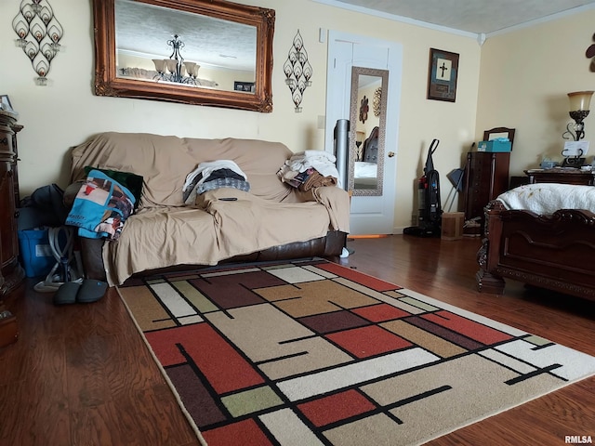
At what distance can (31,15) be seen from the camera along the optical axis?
316cm

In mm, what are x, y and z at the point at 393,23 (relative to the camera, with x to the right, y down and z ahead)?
(1067, -2211, 4691)

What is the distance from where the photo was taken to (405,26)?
15.6ft

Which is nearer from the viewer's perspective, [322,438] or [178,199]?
[322,438]

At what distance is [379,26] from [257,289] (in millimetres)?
3487

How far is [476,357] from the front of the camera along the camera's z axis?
164cm

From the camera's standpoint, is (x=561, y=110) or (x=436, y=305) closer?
(x=436, y=305)

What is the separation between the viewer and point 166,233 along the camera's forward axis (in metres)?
2.53

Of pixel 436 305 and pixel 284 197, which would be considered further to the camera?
pixel 284 197

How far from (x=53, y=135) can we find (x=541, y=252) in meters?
3.52

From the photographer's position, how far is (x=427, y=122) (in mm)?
5086

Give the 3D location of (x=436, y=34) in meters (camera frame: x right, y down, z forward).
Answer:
(1.64, -2.22, 4.99)

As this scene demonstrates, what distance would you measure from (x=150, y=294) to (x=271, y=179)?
5.32ft

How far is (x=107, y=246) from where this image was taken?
2447 mm

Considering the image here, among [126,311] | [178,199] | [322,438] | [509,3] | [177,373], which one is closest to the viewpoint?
[322,438]

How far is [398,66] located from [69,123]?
11.2ft

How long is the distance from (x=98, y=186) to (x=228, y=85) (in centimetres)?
182

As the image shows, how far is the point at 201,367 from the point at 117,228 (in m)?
1.22

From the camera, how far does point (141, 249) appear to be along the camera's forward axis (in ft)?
8.14

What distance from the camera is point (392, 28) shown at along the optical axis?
4.70 m

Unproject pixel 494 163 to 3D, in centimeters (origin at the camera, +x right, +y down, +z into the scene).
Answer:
(223, -67, 480)

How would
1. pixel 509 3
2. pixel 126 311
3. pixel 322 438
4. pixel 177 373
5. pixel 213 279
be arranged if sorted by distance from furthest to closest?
pixel 509 3 > pixel 213 279 > pixel 126 311 > pixel 177 373 > pixel 322 438

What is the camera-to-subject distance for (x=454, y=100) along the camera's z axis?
17.2 ft
